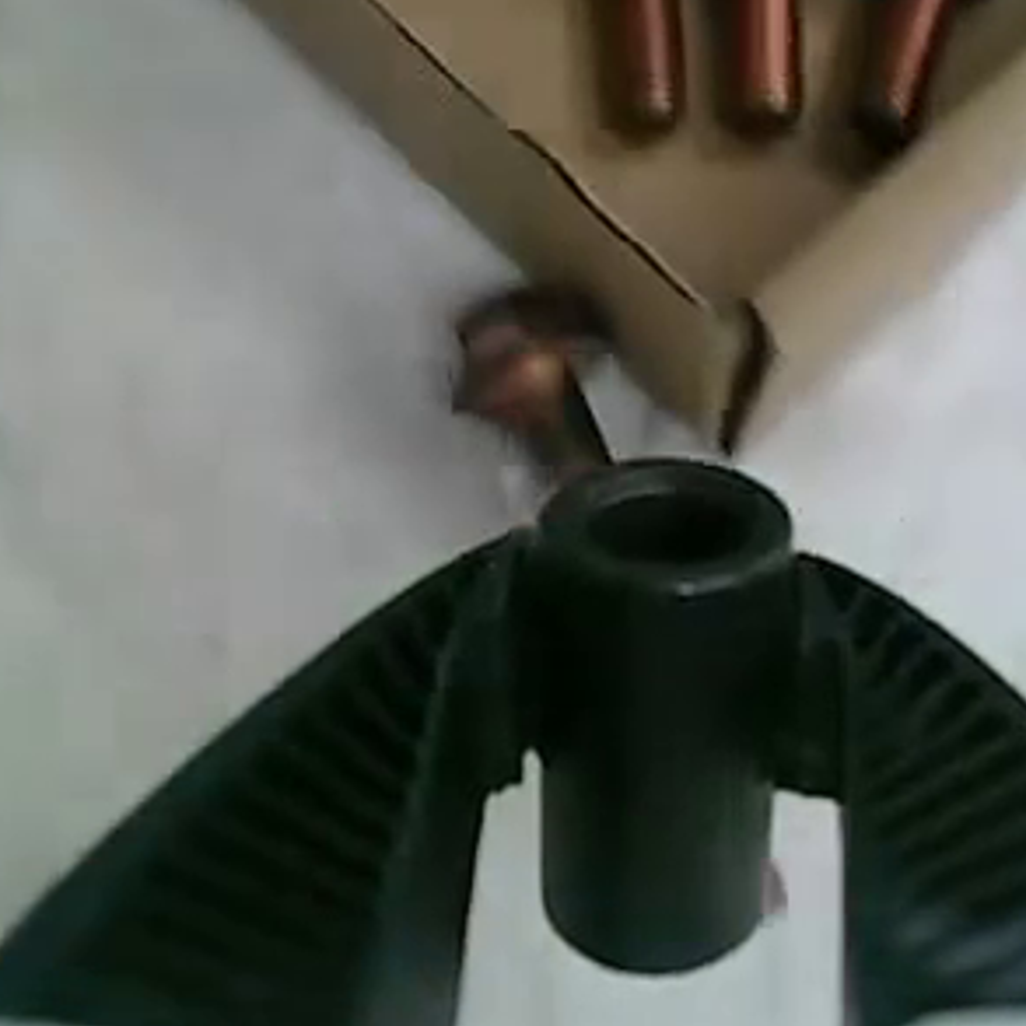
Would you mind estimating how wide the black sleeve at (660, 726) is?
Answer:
I'd estimate 1.8 cm.
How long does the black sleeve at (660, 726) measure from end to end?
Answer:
Maybe 4.1 cm.
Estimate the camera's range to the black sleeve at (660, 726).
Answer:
Its depth is about 11.7 cm.
